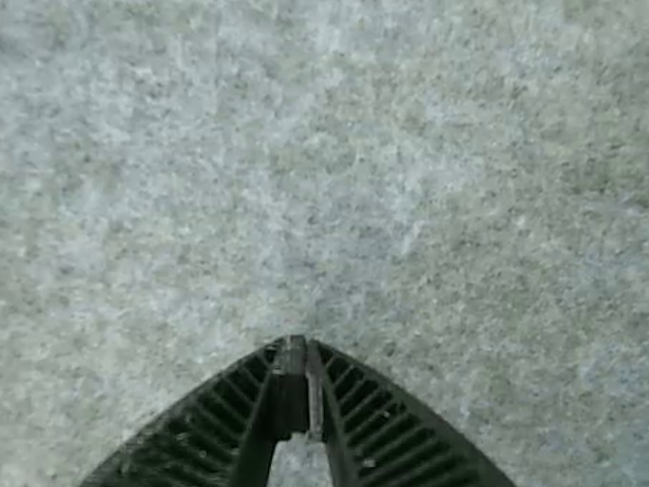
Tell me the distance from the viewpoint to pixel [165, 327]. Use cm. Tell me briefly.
Around 12.5 cm.
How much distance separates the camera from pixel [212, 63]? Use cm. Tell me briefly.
About 12.0 cm.
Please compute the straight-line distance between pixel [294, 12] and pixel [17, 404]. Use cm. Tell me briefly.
approx 9.1 cm
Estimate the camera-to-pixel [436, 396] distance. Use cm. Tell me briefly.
12.9 cm from the camera.
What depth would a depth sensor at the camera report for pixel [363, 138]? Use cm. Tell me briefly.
12.3 cm from the camera.
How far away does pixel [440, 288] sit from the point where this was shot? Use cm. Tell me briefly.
Depth: 12.6 cm.
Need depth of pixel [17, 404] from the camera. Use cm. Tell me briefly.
I'd estimate 12.6 cm.
